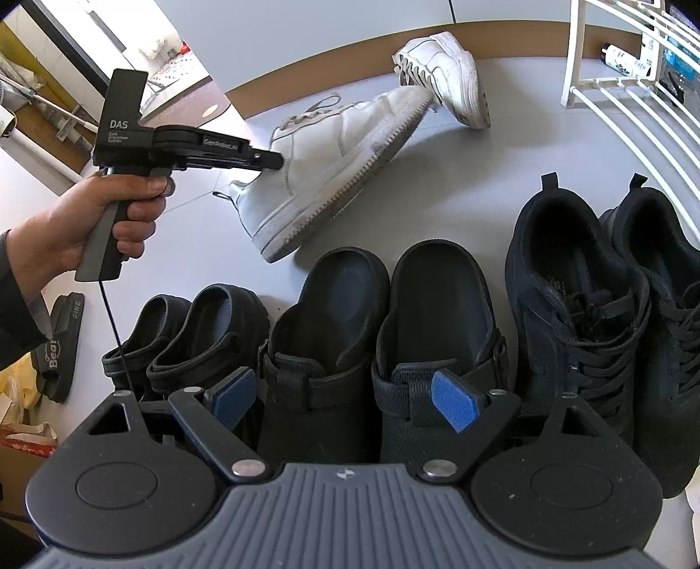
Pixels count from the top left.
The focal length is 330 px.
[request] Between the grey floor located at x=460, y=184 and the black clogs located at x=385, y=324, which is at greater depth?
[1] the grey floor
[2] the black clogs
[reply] [1]
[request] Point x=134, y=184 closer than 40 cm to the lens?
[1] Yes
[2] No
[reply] [1]
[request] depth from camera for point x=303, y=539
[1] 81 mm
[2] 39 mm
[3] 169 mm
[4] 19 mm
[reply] [2]
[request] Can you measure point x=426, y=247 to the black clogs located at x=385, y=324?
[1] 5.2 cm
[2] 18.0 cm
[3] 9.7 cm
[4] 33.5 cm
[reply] [3]
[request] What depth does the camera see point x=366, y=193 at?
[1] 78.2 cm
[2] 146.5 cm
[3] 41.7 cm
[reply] [3]
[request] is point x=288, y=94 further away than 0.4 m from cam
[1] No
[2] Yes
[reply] [2]
